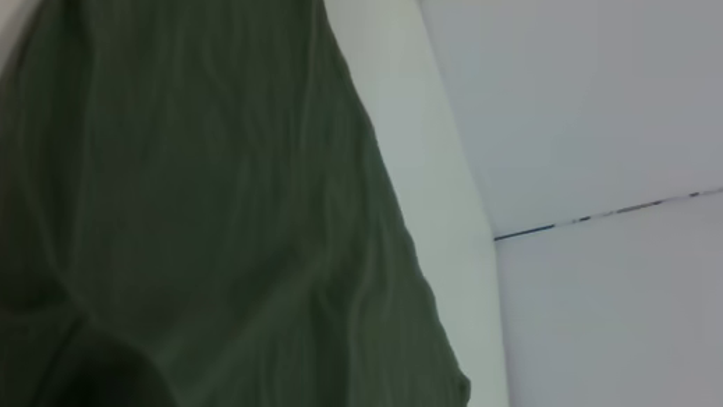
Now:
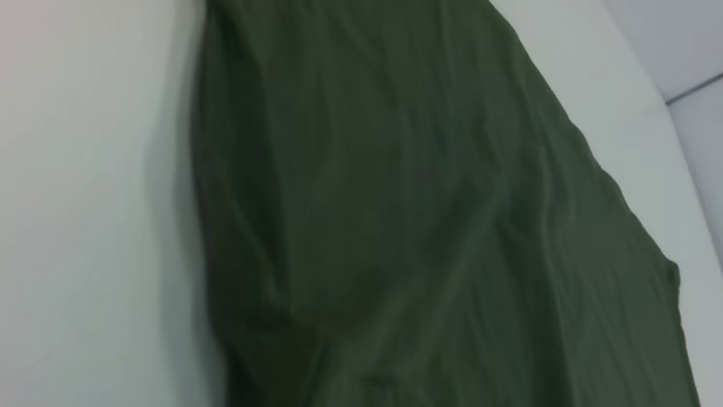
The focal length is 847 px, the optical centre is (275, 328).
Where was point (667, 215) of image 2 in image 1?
[473, 338]
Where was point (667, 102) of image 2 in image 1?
[496, 237]
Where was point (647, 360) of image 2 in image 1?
out of view
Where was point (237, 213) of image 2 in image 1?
[27, 186]
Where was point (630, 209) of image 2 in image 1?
[440, 321]
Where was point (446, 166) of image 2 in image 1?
[274, 222]
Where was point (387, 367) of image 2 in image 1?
[158, 395]
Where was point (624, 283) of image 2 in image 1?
[419, 386]
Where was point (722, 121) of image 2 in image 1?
[537, 269]
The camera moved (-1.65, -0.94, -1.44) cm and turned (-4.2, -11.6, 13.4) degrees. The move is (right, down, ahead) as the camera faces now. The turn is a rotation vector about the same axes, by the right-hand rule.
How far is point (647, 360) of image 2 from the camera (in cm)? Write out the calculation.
Same point in image 1: out of view, so can't triangulate
Depth by eye ≈ 55.0 cm
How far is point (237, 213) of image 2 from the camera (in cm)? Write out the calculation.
Same point in image 1: (27, 186)
Lens distortion: small
Corrected for the turn = (27, 186) rotated by (4.2, 11.6, -13.4) degrees = (170, 169)
Parallax in x = 170 - 237 = -67 px
Pixels from centre = 170 - 275 = -105 px
Depth = (focal length · move right - pixels from centre · move ahead) / parallax = (847 · (-1.65) - (-105) · (-1.44)) / (-67) = (-1397.55 - 151.2) / (-67) = -1548.75 / (-67) = 23.1 cm
